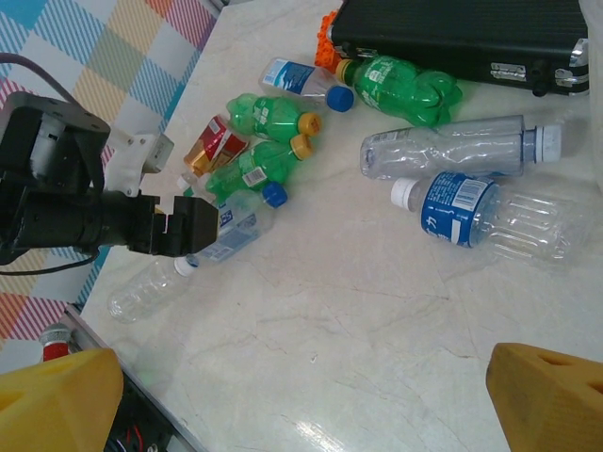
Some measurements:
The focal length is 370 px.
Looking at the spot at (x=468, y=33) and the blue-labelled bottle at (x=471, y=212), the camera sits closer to the blue-labelled bottle at (x=471, y=212).
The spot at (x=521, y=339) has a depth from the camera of 31.1 cm.
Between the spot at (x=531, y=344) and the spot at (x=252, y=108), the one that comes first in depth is the spot at (x=531, y=344).
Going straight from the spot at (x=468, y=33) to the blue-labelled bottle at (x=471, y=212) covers 18.5 cm.
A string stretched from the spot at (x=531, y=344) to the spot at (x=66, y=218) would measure 40.5 cm.
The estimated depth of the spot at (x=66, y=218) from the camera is 31.1 cm.
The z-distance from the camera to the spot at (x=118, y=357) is 60.7 cm.
